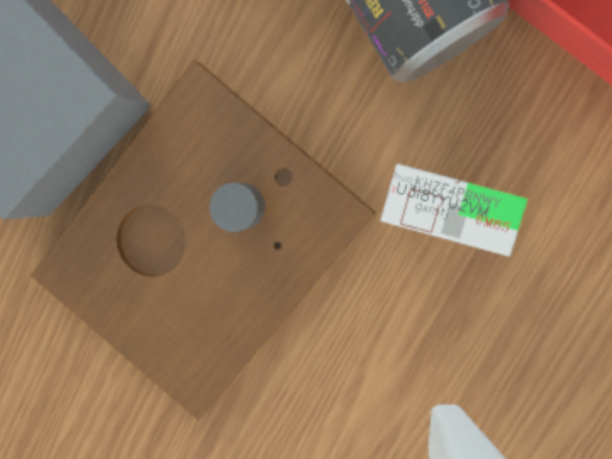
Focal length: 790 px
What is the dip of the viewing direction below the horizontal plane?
Roughly 82°.

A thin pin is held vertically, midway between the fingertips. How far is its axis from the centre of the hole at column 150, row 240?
Roughly 11 cm.

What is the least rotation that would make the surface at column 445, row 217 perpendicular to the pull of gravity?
Roughly 0°.

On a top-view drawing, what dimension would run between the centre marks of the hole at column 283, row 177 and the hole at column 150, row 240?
Roughly 9 cm.

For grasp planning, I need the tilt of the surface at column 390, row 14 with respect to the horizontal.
Roughly 38°.

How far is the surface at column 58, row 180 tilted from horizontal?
Roughly 90°.

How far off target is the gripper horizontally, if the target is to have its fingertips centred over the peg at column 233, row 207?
Roughly 6 cm.

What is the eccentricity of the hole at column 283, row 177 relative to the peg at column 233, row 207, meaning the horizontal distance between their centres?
Roughly 3 cm.

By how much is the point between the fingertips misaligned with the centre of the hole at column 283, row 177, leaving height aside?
Roughly 5 cm.

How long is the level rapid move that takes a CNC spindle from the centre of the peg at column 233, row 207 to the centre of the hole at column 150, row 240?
Roughly 6 cm.

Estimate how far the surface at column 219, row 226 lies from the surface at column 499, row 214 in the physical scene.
Roughly 16 cm.

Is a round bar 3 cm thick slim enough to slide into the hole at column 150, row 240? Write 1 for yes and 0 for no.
1

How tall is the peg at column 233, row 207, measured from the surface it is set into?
Roughly 2 cm.

